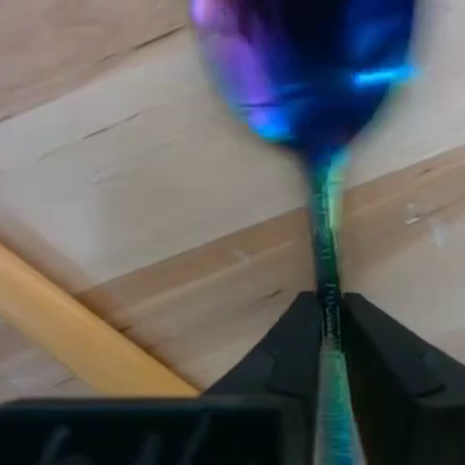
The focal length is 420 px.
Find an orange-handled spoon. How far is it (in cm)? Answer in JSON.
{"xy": [32, 291], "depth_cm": 10.1}
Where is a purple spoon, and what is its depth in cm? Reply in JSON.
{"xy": [309, 78], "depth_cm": 8.6}
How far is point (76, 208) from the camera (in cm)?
9.8
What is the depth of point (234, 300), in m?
0.11
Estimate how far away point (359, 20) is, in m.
0.08
